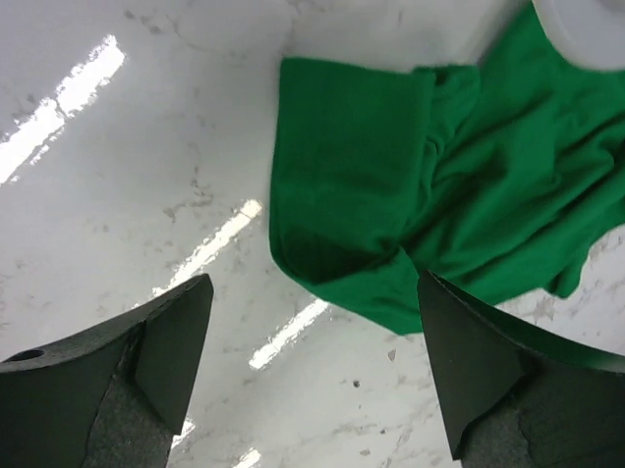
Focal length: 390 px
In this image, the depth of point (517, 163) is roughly 197 mm.
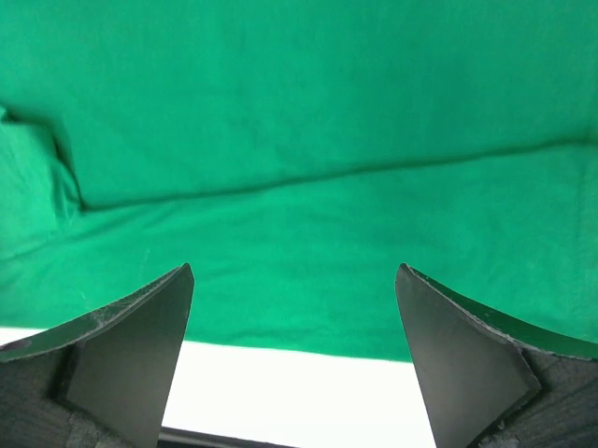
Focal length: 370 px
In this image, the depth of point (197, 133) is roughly 266 mm.
